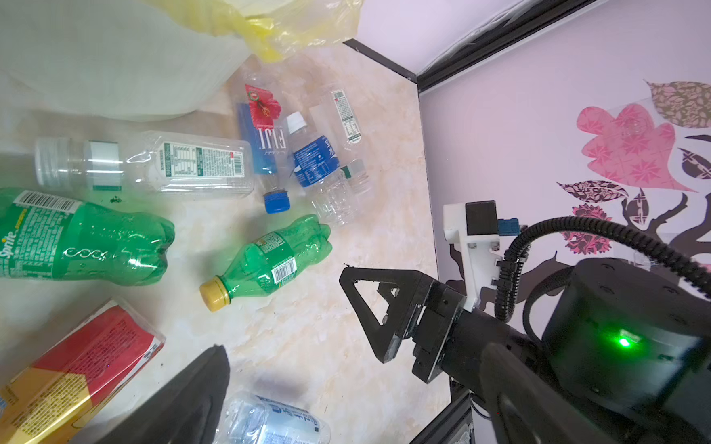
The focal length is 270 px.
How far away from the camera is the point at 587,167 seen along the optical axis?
492 mm

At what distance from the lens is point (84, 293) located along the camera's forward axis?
241 millimetres

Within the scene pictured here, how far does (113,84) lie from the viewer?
0.20m

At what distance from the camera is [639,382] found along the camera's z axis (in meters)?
0.15

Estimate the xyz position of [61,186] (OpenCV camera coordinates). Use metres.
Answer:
(-0.235, -0.026, 0.212)

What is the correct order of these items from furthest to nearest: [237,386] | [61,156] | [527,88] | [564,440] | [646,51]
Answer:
1. [527,88]
2. [646,51]
3. [237,386]
4. [61,156]
5. [564,440]

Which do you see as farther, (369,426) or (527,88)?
(527,88)

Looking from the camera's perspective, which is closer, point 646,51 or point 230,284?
point 230,284

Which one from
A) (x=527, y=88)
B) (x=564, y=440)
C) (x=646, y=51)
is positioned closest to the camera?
(x=564, y=440)

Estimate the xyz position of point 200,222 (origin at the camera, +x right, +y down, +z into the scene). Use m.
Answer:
(-0.178, 0.000, 0.309)

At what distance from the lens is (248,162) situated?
29.3cm

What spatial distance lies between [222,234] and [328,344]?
21.8cm

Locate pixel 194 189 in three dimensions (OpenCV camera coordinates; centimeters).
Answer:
(-15.8, -3.0, 26.2)

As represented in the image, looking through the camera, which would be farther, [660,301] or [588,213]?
[588,213]

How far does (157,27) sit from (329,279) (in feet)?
1.13

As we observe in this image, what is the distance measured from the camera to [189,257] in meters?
0.30

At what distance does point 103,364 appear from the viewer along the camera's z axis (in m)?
0.20

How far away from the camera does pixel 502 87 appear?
1.922 feet

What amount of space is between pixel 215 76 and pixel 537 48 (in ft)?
2.03

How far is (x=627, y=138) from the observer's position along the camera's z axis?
0.45 m

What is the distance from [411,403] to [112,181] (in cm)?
56.0

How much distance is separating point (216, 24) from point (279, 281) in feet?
0.77

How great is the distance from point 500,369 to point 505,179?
596 millimetres
